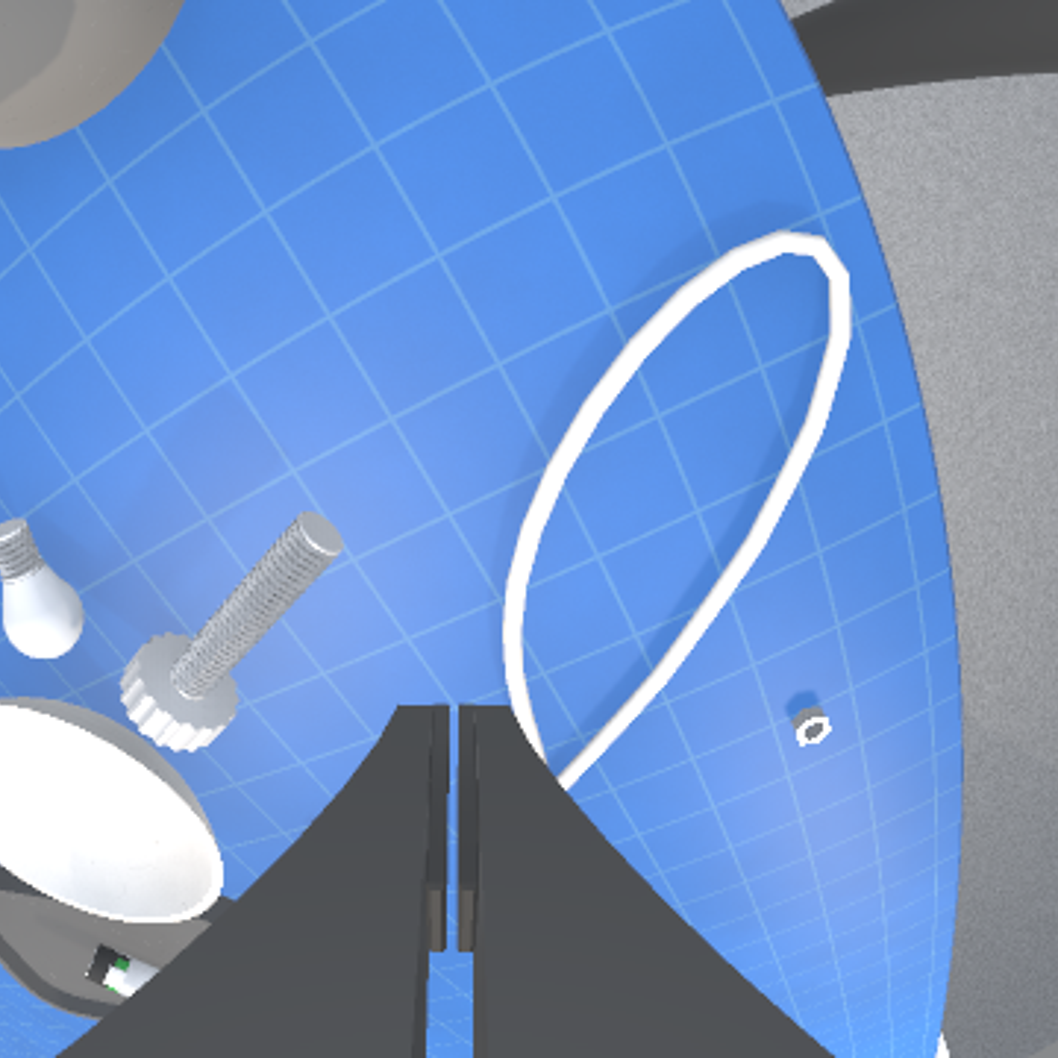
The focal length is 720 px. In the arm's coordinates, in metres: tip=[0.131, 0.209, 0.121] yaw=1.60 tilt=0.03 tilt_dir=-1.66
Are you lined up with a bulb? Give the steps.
Bulb: pixel (33, 595)
Going straight down, the gripper lands at: (464, 465)
Gap right in the picture ~ -0.103 m
Gap up in the picture ~ -0.026 m
Picture right, in the arm's axes = (cos(yaw), sin(yaw)) = (cos(1.60), sin(1.60)) = (-0.029, 1.000)
Picture up, in the arm's axes = (-sin(yaw), cos(yaw)) = (-1.000, -0.029)
Move = gap right * picture right + gap up * picture up = -0.103 * (-0.029, 1.000) + (-0.026) * (-1.000, -0.029) = (0.029, -0.102) m
New position = tip + move = (0.131, 0.209) + (0.029, -0.102) = (0.160, 0.107) m
Distance to move = sqrt(0.029**2 + (-0.102)**2) = 0.106 m
Lined up (within 0.02 m)? 0.106 >= 0.02, so no
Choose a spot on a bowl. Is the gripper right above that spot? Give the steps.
Bowl: pixel (77, 809)
Going straight down, the gripper lands at: (464, 465)
Gap right in the picture ~ -0.130 m
Gap up in the picture ~ -0.122 m
Picture right, in the arm's axes = (cos(yaw), sin(yaw)) = (cos(1.60), sin(1.60)) = (-0.029, 1.000)
Picture up, in the arm's axes = (-sin(yaw), cos(yaw)) = (-1.000, -0.029)
Move = gap right * picture right + gap up * picture up = -0.130 * (-0.029, 1.000) + (-0.122) * (-1.000, -0.029) = (0.126, -0.126) m
New position = tip + move = (0.131, 0.209) + (0.126, -0.126) = (0.257, 0.083) m
Distance to move = sqrt(0.126**2 + (-0.126)**2) = 0.178 m
Lined up (within 0.02 m)? 0.178 >= 0.02, so no
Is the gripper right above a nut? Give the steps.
Nut: pixel (812, 730)
Going straight down, the gripper lands at: (464, 465)
Gap right in the picture ~ 0.101 m
Gap up in the picture ~ -0.078 m
Picture right, in the arm's axes = (cos(yaw), sin(yaw)) = (cos(1.60), sin(1.60)) = (-0.029, 1.000)
Picture up, in the arm's axes = (-sin(yaw), cos(yaw)) = (-1.000, -0.029)
Move = gap right * picture right + gap up * picture up = 0.101 * (-0.029, 1.000) + (-0.078) * (-1.000, -0.029) = (0.075, 0.103) m
New position = tip + move = (0.131, 0.209) + (0.075, 0.103) = (0.206, 0.312) m
Distance to move = sqrt(0.075**2 + 0.103**2) = 0.127 m
Lined up (within 0.02 m)? 0.127 >= 0.02, so no
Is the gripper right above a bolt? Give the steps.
Bolt: pixel (186, 683)
Going straight down, the gripper lands at: (464, 465)
Gap right in the picture ~ -0.064 m
Gap up in the picture ~ -0.047 m
Picture right, in the arm's axes = (cos(yaw), sin(yaw)) = (cos(1.60), sin(1.60)) = (-0.029, 1.000)
Picture up, in the arm's axes = (-sin(yaw), cos(yaw)) = (-1.000, -0.029)
Move = gap right * picture right + gap up * picture up = -0.064 * (-0.029, 1.000) + (-0.047) * (-1.000, -0.029) = (0.049, -0.063) m
New position = tip + move = (0.131, 0.209) + (0.049, -0.063) = (0.180, 0.146) m
Distance to move = sqrt(0.049**2 + (-0.063)**2) = 0.080 m
Lined up (within 0.02 m)? 0.080 >= 0.02, so no
